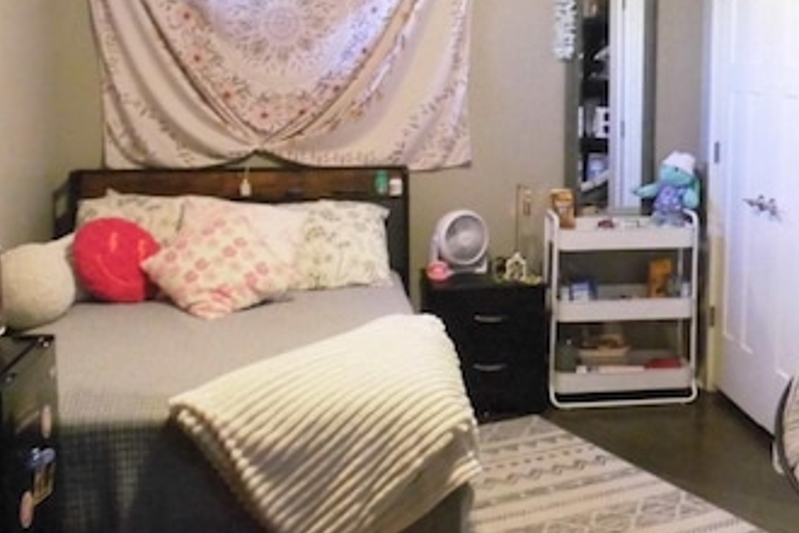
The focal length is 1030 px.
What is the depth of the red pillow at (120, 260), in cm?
353.3
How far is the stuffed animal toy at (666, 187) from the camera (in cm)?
434.8
